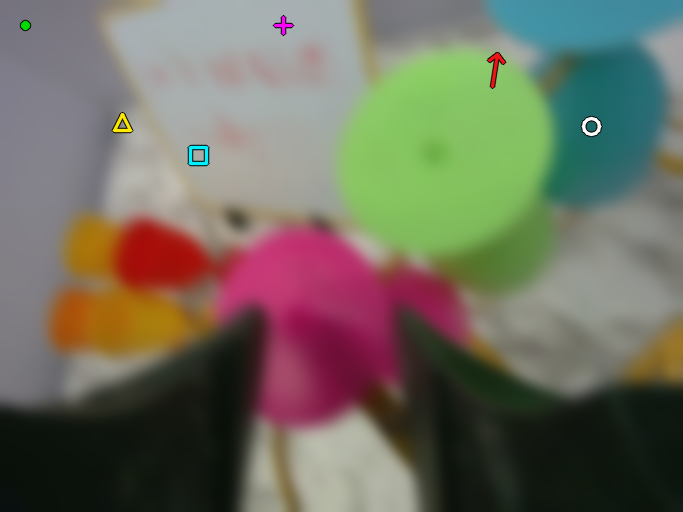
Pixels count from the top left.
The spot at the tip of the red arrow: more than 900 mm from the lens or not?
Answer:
nope
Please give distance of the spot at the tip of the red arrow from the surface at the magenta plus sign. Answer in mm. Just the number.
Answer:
271
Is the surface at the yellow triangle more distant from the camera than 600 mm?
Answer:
yep
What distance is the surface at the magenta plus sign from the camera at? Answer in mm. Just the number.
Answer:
383
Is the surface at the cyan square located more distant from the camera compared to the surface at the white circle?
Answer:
yep
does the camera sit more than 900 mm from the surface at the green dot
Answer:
nope
